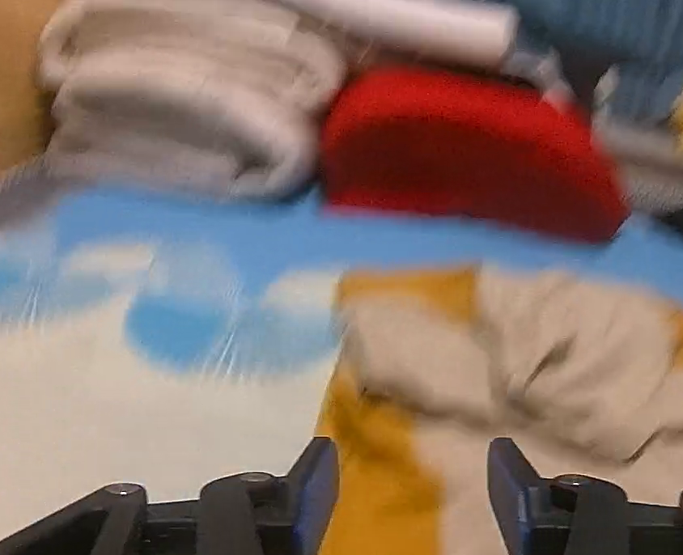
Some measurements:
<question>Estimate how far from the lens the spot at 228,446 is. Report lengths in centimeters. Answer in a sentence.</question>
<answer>The depth of the spot at 228,446 is 50 centimetres.</answer>
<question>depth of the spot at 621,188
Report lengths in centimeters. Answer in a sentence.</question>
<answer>Judging by eye, the spot at 621,188 is 106 centimetres from the camera.</answer>
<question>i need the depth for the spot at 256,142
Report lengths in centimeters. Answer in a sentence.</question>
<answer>From the viewpoint of this photo, the spot at 256,142 is 105 centimetres away.</answer>
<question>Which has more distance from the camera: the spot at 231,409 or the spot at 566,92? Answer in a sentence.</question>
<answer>For the spot at 566,92 versus the spot at 231,409, the deeper object is the spot at 566,92.</answer>
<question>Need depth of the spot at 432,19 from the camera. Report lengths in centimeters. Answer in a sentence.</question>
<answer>Judging by eye, the spot at 432,19 is 107 centimetres from the camera.</answer>
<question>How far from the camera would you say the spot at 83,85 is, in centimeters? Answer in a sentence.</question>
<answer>The camera sees the spot at 83,85 at a depth of 107 centimetres.</answer>
